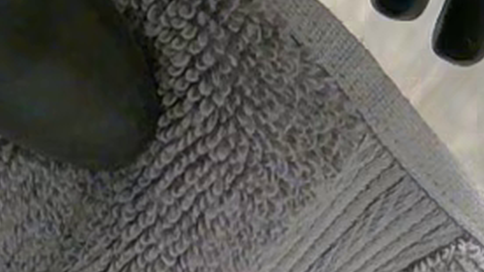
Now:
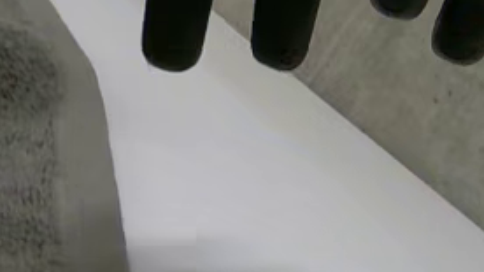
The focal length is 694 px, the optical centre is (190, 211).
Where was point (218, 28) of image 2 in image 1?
hidden
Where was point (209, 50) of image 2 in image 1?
hidden
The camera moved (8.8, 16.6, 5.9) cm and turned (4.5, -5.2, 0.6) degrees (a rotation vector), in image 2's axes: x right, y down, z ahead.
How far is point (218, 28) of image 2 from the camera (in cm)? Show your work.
In image 1: hidden, so can't triangulate
Depth: about 62.9 cm
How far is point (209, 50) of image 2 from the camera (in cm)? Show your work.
In image 1: hidden, so can't triangulate
Depth: about 54.0 cm
